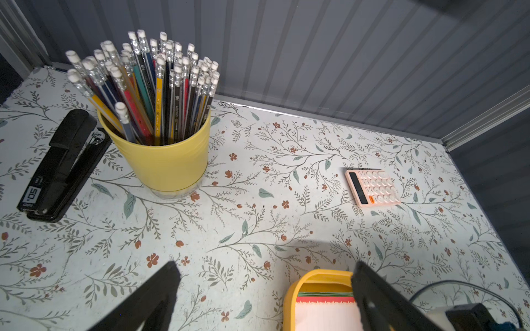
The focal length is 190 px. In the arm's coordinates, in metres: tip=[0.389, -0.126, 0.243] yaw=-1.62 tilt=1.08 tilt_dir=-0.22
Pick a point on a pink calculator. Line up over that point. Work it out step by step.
Pink calculator: pixel (374, 191)
Spot straight below the gripper: (220, 287)
Error right in the picture ≈ 0.324 m
Error up in the picture ≈ 0.176 m
Picture right, in the arm's axes = (cos(yaw), sin(yaw)) = (cos(-1.62), sin(-1.62)) = (-0.049, -0.999)
Picture up, in the arm's axes = (-sin(yaw), cos(yaw)) = (0.999, -0.049)
Move = error right * picture right + error up * picture up = 0.324 * (-0.049, -0.999) + 0.176 * (0.999, -0.049) = (0.160, -0.332) m
New position = tip + move = (0.389, -0.126) + (0.160, -0.332) = (0.549, -0.458) m
Distance to move = sqrt(0.160^2 + (-0.332)^2) = 0.369 m
Lined up before moving (within 0.02 m)? 0.369 >= 0.02, so no
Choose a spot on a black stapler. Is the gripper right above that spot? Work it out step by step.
Black stapler: pixel (61, 175)
Spot straight below the gripper: (220, 287)
Error right in the picture ≈ -0.235 m
Error up in the picture ≈ 0.122 m
Picture right, in the arm's axes = (cos(yaw), sin(yaw)) = (cos(-1.62), sin(-1.62)) = (-0.049, -0.999)
Picture up, in the arm's axes = (-sin(yaw), cos(yaw)) = (0.999, -0.049)
Move = error right * picture right + error up * picture up = -0.235 * (-0.049, -0.999) + 0.122 * (0.999, -0.049) = (0.133, 0.229) m
New position = tip + move = (0.389, -0.126) + (0.133, 0.229) = (0.522, 0.103) m
Distance to move = sqrt(0.133^2 + 0.229^2) = 0.265 m
Lined up (within 0.02 m)? 0.265 >= 0.02, so no
